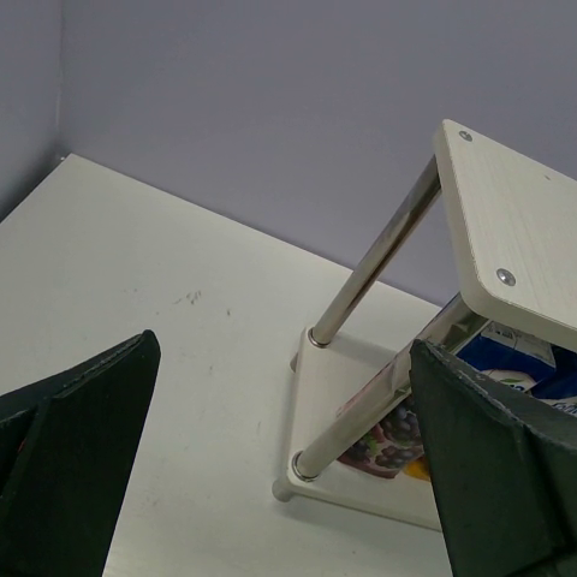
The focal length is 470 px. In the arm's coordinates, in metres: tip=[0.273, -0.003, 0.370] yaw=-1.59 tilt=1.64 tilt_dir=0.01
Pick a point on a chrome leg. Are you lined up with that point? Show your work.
Chrome leg: pixel (451, 329)
Going straight down, the gripper lands: below the image
Gap right in the image ≈ 0.127 m
Gap up in the image ≈ 0.091 m
Image right, in the arm's axes = (cos(yaw), sin(yaw)) = (cos(-1.59), sin(-1.59)) = (-0.019, -1.000)
Image up, in the arm's axes = (-sin(yaw), cos(yaw)) = (1.000, -0.019)
Move = gap right × image right + gap up × image up = 0.127 × (-0.019, -1.000) + 0.091 × (1.000, -0.019) = (0.089, -0.129) m
Goal = tip + move = (0.273, -0.003) + (0.089, -0.129) = (0.362, -0.132) m
Length of the move = √(0.089² + (-0.129)²) = 0.157 m
Lined up (within 0.02 m)? 0.157 ≥ 0.02, so no
